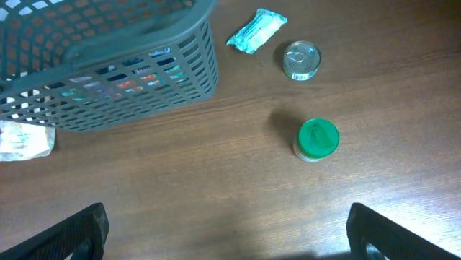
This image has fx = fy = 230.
Q1. Compare the depth of the basket and the can; which is closer to the camera?
A1. the basket

Q2. Tell me if the teal packet is wider than 11 cm.
A2. no

Q3. For this image, determine the depth of the green-lidded jar.
A3. roughly 38.5 cm

Q4. Can you tell how far the white pouch is from the camera?
A4. roughly 54.8 cm

Q5. The teal packet — depth?
A5. roughly 50.3 cm

Q6. Set the gripper width for the green-lidded jar: how wide is it?
A6. roughly 6.7 cm

Q7. Please work out how wide the can is.
A7. roughly 7.4 cm

